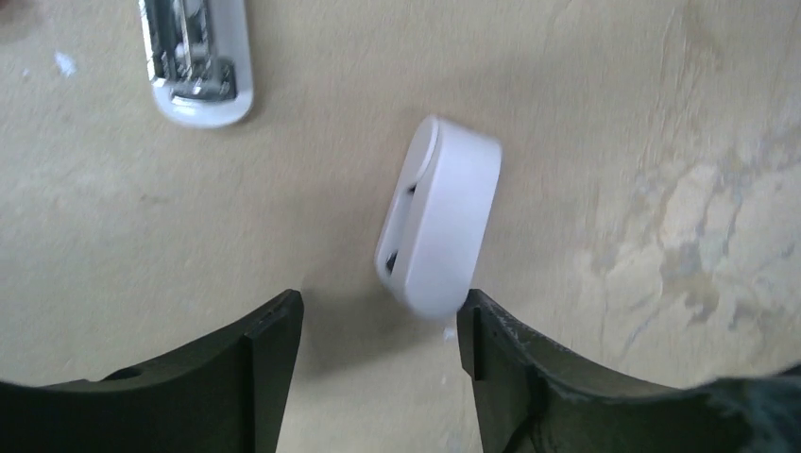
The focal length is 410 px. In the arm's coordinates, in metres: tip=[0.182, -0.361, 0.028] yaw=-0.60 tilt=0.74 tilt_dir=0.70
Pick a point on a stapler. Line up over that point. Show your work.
Stapler: pixel (194, 57)
Where the gripper would land: (377, 287)
Error right in the picture ≈ -0.056 m
Error up in the picture ≈ 0.077 m
Picture right, in the arm's axes = (cos(yaw), sin(yaw)) = (cos(-0.60), sin(-0.60)) = (0.825, -0.565)
Picture up, in the arm's axes = (-sin(yaw), cos(yaw)) = (0.565, 0.825)
Move = error right · picture right + error up · picture up = -0.056 · (0.825, -0.565) + 0.077 · (0.565, 0.825) = (-0.003, 0.095) m
Goal = tip + move = (0.182, -0.361) + (-0.003, 0.095) = (0.179, -0.266) m
Length of the move = √((-0.003)² + 0.095²) = 0.095 m
Lined up already (within 0.02 m)? 0.095 ≥ 0.02, so no
